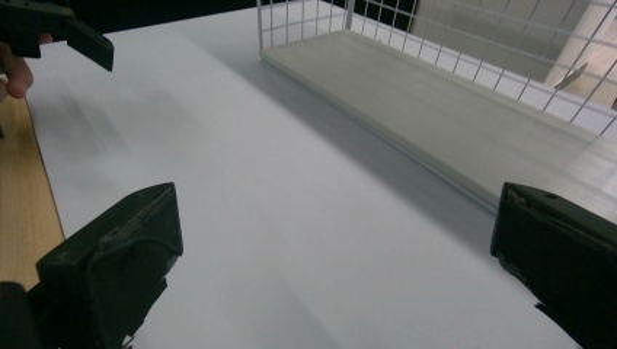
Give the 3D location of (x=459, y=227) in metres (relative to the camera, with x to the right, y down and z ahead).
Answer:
(0.106, 0.038, 0.222)

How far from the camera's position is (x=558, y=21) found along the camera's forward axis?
50.12 inches

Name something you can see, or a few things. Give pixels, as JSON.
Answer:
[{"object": "white wire rack", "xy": [435, 87]}]

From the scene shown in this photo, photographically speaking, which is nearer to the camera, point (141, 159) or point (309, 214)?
point (309, 214)

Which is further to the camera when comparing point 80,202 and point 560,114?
point 560,114

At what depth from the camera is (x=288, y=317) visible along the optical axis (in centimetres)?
17.3

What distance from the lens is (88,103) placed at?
316mm

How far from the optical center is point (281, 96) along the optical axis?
0.34 meters

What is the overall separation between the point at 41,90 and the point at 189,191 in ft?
0.76

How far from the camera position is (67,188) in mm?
236

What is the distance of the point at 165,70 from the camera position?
376 mm

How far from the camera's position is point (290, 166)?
0.26 m

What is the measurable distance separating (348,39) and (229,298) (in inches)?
14.59

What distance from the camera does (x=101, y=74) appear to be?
0.36 m

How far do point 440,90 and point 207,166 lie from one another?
0.25 metres

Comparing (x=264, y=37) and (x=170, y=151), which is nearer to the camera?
(x=170, y=151)

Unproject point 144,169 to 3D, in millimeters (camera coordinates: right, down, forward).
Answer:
(-132, -4, 254)

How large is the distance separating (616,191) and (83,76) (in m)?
0.51
